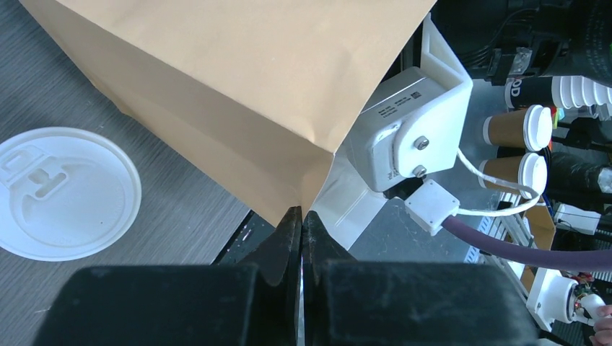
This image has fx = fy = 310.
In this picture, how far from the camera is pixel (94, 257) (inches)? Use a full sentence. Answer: The estimated depth of pixel (94, 257) from the camera is 11.5 inches.
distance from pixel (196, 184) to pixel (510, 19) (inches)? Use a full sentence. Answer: The vector from pixel (196, 184) to pixel (510, 19) has a length of 12.0 inches.
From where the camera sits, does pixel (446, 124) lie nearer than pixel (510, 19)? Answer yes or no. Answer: yes
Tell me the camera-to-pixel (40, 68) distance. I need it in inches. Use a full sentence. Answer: Pixel (40, 68) has a depth from the camera of 10.4 inches.
